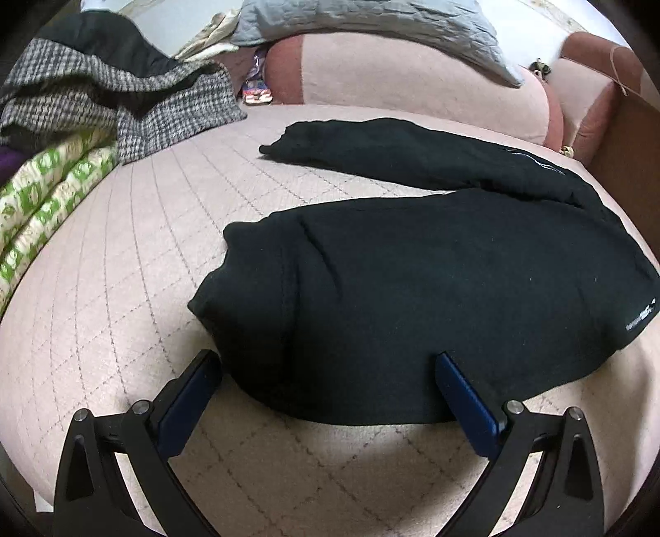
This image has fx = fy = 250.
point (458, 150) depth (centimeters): 22.1
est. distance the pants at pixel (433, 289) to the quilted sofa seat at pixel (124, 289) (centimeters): 19.5
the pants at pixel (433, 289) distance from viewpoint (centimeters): 12.3
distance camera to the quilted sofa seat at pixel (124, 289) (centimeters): 13.4
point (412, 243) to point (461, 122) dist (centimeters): 50.1
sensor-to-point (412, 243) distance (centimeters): 14.2
